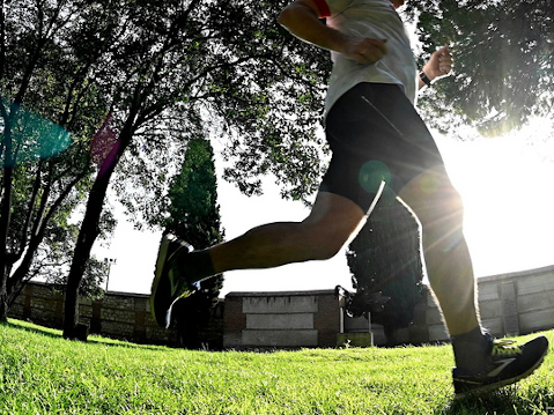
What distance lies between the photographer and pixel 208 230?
21.7 metres

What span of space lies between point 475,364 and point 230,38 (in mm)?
12035

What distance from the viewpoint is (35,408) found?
6.94 feet

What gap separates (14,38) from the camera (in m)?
14.9

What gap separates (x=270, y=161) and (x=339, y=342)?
195 inches

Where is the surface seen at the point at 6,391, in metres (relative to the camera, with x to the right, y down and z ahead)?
(-1.10, 0.75, 2.40)

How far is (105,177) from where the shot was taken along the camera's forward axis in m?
12.9

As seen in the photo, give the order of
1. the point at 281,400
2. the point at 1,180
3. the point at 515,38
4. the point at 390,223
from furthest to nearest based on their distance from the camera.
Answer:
the point at 390,223 → the point at 1,180 → the point at 515,38 → the point at 281,400

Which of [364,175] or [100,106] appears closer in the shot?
[364,175]

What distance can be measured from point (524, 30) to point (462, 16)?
1.52 meters

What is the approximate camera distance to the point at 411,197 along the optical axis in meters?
2.27

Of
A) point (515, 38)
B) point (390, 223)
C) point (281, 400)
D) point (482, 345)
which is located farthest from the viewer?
point (390, 223)

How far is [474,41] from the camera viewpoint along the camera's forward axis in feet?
41.5

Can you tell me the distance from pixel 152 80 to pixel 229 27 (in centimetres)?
224

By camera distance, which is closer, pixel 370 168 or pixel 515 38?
pixel 370 168

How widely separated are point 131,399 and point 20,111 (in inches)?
567

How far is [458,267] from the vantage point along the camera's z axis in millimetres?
2201

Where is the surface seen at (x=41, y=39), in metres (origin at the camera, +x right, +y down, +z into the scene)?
(-5.93, -4.26, 14.28)

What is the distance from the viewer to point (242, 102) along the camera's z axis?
13.9m

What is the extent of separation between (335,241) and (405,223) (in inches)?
695

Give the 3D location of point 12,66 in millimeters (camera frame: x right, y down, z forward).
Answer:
(-7154, -3853, 15437)

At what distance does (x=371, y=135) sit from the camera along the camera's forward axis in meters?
2.28
